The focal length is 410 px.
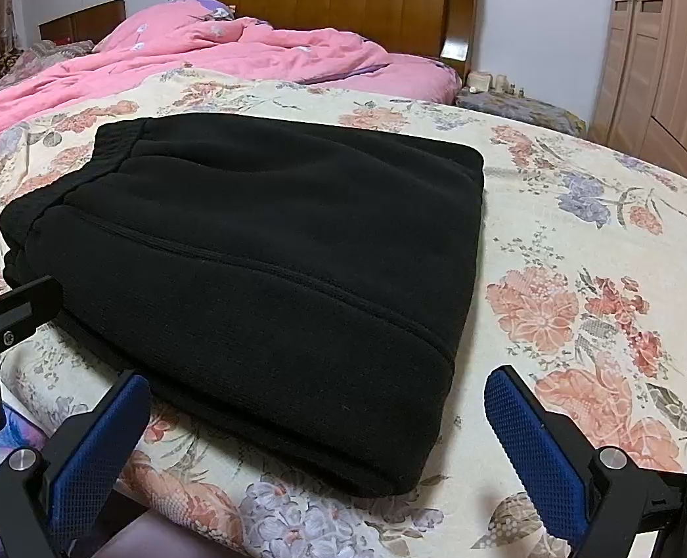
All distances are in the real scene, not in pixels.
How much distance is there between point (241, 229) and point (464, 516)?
17.1 cm

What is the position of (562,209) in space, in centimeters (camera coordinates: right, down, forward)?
(20.7, -6.3, 33.7)

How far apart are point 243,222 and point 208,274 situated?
4.6cm

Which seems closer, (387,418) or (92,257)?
(387,418)

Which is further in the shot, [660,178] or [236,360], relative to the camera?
[660,178]

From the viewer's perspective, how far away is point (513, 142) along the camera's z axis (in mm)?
457

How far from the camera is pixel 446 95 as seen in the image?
130.4 centimetres

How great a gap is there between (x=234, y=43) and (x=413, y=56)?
732mm

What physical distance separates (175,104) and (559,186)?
0.589 m

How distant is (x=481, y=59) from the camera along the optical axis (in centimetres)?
159.9

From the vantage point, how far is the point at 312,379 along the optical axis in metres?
0.143

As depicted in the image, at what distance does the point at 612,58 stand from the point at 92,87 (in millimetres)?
1847

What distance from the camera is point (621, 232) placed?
1.028 ft

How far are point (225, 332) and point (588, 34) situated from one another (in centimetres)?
194.0

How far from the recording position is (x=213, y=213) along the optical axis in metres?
0.214

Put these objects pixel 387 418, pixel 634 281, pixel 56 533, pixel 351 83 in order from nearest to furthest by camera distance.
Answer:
pixel 56 533 < pixel 387 418 < pixel 634 281 < pixel 351 83

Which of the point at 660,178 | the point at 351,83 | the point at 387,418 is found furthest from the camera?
the point at 351,83

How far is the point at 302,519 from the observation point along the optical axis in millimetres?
147

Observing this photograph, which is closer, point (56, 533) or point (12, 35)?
point (56, 533)

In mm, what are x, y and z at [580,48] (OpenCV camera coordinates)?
(1074, -997, 1354)

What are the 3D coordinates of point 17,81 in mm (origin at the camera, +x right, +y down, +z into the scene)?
(-2466, -1487, 2040)

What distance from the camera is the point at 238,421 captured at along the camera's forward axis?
149 mm

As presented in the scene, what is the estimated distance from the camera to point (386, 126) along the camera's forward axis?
18.68 inches
